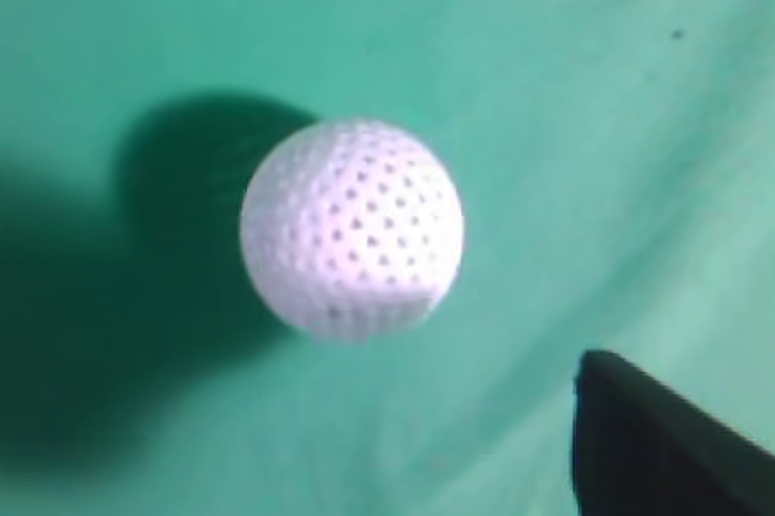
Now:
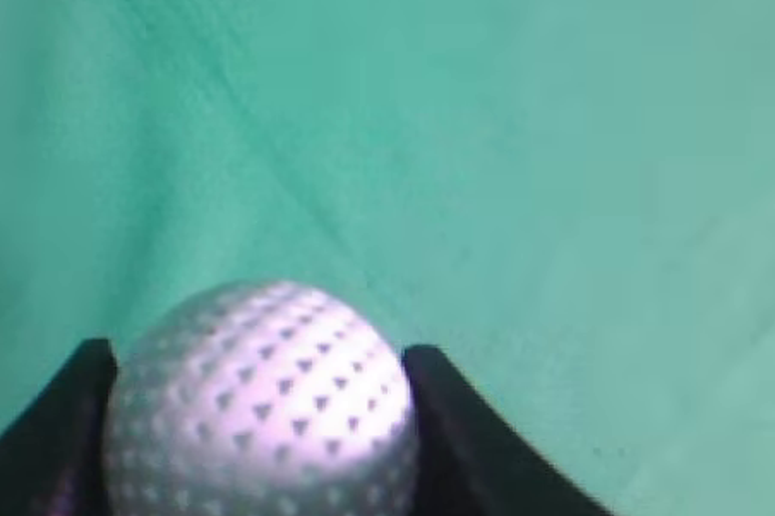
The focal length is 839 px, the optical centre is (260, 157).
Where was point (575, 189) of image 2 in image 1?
out of view
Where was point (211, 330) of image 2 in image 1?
moved
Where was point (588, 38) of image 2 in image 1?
out of view
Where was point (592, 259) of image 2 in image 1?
out of view
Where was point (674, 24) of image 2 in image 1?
out of view
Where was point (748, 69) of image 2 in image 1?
out of view
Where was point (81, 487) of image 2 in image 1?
on the gripper
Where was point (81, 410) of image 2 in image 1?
on the gripper
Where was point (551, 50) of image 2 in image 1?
out of view
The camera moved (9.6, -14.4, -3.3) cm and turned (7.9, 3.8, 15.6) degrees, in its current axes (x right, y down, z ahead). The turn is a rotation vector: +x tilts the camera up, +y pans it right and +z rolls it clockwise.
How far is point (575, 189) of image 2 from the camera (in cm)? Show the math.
In image 1: out of view, so can't triangulate
Depth ≈ 25.2 cm
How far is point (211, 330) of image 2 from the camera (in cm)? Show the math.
In image 1: it moved, so can't triangulate
Depth ≈ 10.3 cm
